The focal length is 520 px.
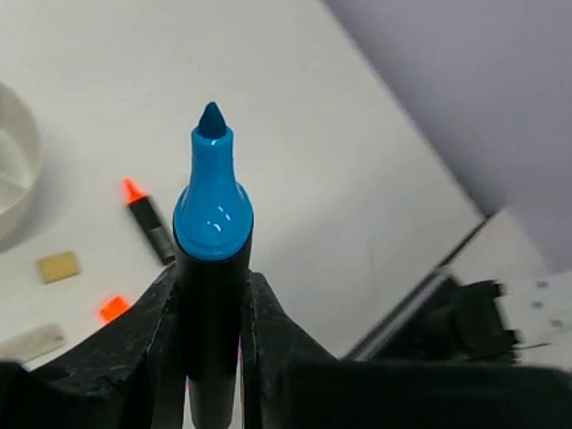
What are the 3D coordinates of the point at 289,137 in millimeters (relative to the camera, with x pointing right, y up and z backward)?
(4, 99, -682)

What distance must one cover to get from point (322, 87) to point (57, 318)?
0.48 metres

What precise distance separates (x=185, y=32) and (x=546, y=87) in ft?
1.58

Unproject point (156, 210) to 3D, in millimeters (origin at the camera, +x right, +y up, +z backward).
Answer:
(-134, 4, -528)

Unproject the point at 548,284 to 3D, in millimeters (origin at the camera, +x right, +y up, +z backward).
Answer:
(246, -66, -510)

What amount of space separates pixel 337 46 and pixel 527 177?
0.34 m

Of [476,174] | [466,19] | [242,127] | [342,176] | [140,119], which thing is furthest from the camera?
[476,174]

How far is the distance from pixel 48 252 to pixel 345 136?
0.43 m

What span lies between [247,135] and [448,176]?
1.122 ft

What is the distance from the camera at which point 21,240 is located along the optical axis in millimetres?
460

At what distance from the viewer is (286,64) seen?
0.73m

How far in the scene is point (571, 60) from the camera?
2.265 ft

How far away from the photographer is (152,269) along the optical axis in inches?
20.29

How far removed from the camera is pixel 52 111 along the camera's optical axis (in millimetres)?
526

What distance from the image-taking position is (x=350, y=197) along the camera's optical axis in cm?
69.5

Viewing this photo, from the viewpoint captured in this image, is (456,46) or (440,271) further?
(456,46)

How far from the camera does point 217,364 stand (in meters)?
0.14

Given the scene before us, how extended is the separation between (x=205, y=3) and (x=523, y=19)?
41.9cm

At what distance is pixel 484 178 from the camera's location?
2.754ft

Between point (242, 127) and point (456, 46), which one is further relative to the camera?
point (456, 46)

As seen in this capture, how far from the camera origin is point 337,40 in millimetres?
814

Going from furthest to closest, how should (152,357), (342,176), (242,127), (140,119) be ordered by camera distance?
(342,176) > (242,127) > (140,119) > (152,357)

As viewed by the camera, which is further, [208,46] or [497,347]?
[208,46]
